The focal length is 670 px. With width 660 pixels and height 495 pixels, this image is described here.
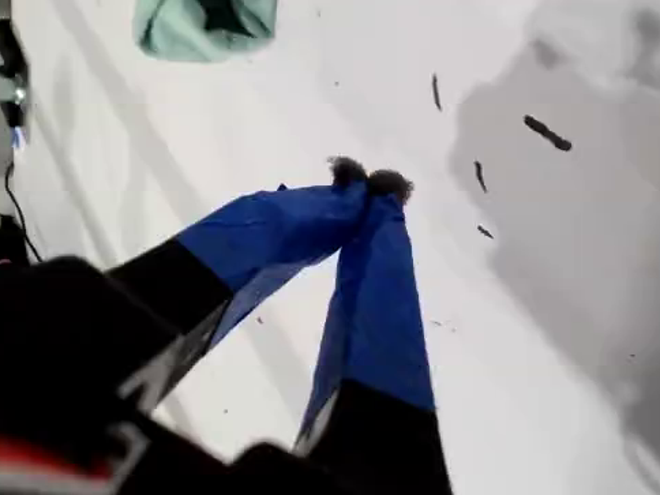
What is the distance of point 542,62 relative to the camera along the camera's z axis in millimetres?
156

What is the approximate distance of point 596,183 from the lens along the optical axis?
151 mm

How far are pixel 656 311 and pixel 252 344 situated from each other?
0.22 meters

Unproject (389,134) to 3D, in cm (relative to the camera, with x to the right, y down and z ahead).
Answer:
(1.9, -3.6, 21.0)

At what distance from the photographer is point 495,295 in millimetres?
188

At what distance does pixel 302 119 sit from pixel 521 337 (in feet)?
0.38

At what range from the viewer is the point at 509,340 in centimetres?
18.7

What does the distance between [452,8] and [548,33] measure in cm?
3.3

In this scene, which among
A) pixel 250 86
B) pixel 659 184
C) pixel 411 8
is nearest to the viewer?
pixel 659 184

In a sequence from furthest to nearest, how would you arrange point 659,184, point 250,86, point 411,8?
point 250,86 → point 411,8 → point 659,184

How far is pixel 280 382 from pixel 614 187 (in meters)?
0.21

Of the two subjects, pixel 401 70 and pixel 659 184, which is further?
pixel 401 70

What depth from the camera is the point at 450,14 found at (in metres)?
0.18

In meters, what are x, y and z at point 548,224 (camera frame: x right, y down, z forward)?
(0.055, -0.006, 0.166)

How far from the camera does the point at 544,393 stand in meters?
0.18

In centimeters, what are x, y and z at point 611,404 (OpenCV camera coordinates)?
(6.9, 3.8, 16.3)

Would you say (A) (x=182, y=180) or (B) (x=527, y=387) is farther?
(A) (x=182, y=180)

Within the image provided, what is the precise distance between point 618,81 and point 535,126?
26 mm

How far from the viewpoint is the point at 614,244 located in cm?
15.2

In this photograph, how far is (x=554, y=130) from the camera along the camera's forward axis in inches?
6.21

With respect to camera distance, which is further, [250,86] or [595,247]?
[250,86]

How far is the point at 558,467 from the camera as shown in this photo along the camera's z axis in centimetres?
18.4

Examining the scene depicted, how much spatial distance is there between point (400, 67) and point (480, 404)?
4.14 inches
